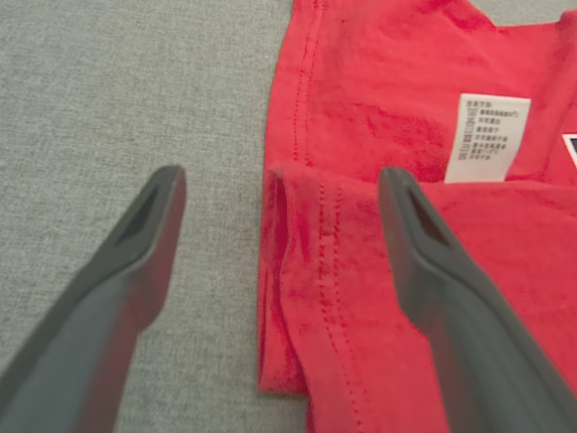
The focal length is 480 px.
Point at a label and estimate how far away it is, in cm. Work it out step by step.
Position in the image: (486, 142)
Opposite edges: (479, 181), (496, 95)
Size in the image = √((496 − 479)² + (181 − 95)²) = 88 px
True size ≈ 3.1 cm
Depth = focal length × true size ÷ size in the image = 480 × 3.1 ÷ 88 = 16.9 cm
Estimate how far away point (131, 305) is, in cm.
7.7
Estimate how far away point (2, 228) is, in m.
0.156
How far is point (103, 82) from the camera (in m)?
0.209
